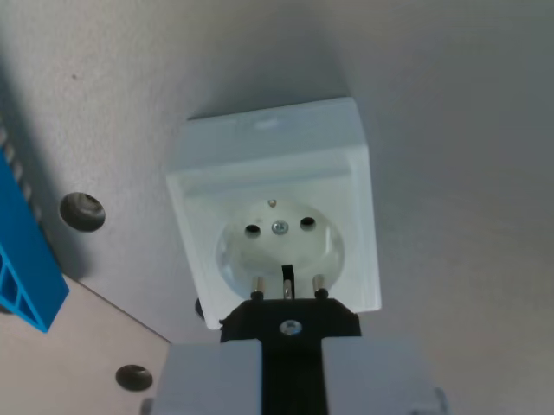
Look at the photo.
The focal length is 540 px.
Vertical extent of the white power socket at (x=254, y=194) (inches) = 1.9
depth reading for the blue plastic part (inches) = 7.9
